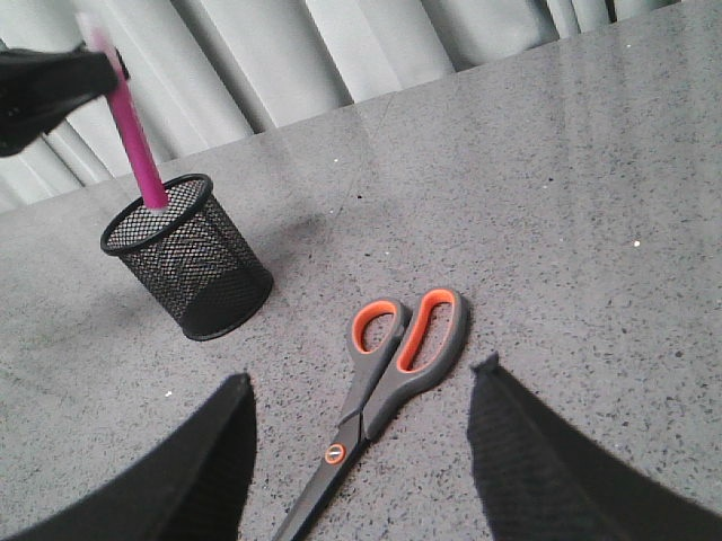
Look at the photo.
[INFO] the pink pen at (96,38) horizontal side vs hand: left
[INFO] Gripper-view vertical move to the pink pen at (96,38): up
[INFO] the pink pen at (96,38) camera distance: 33.8 centimetres
